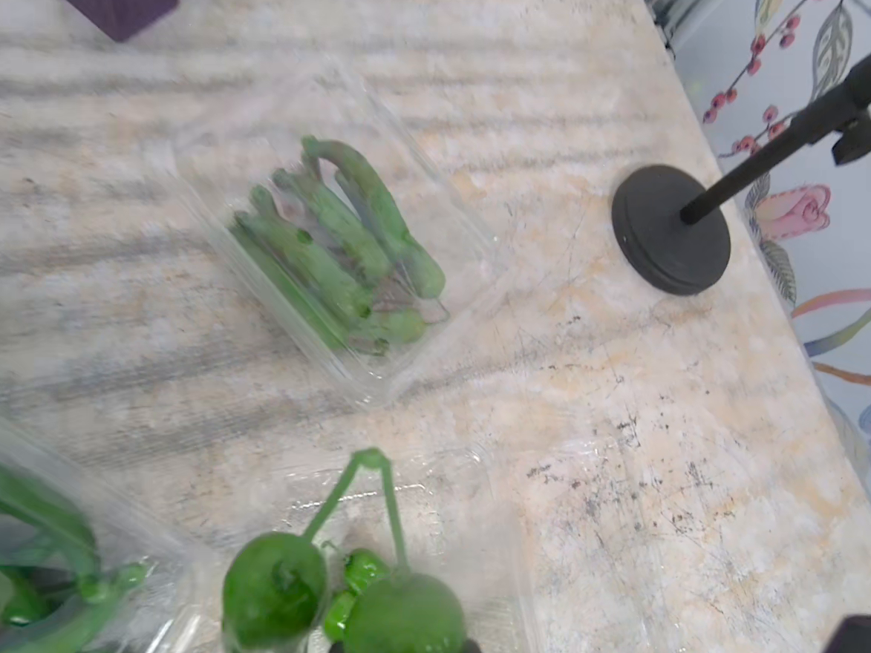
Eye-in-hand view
Q1. narrower than 10cm, the container @ (238,145)? Answer yes or no.
A1. no

Q2. Between the container @ (238,145) and the black stand @ (669,222), which is further from where the shot was taken?
A2. black stand

Q3. Distance, the black stand @ (669,222) to the container @ (238,145) (cm)?
A3. 33.9

